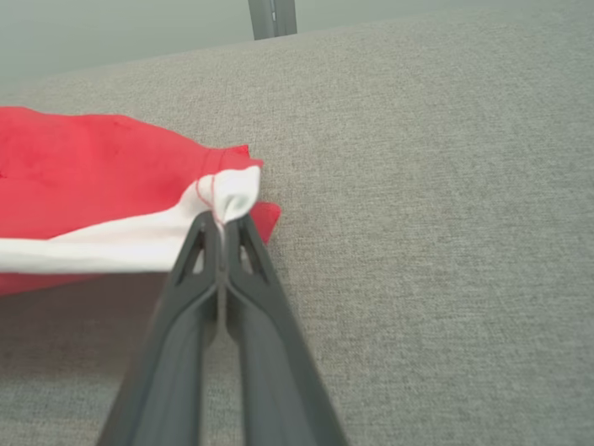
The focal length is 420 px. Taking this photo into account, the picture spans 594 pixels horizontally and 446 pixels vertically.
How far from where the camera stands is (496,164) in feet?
0.759

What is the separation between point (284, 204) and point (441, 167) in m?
0.083

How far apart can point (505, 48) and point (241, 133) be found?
202 millimetres

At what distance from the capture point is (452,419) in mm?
156

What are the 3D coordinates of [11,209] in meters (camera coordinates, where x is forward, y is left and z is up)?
(0.162, 0.125, 0.005)

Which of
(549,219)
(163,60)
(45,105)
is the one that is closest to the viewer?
(549,219)

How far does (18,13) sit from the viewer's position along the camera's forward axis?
24.09 inches

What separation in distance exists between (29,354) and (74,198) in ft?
0.247

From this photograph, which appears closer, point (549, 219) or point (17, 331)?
point (17, 331)

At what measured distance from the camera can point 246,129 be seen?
0.888ft

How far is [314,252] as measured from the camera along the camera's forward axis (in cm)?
20.0

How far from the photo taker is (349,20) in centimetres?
68.5

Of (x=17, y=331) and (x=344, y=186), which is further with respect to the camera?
(x=344, y=186)

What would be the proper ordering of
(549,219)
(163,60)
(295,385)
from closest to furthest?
(295,385) → (549,219) → (163,60)

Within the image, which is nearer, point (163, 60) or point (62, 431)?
point (62, 431)

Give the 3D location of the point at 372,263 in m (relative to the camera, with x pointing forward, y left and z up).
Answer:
(0.195, -0.032, -0.017)

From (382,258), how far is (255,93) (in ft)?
0.560

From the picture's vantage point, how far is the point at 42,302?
0.616 feet

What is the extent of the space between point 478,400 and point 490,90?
0.195 metres

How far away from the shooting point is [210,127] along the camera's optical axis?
277mm

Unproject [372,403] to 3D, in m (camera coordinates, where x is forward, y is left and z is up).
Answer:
(0.160, -0.026, -0.063)

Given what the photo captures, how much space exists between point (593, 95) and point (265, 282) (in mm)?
269

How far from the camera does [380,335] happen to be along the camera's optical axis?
0.174 m
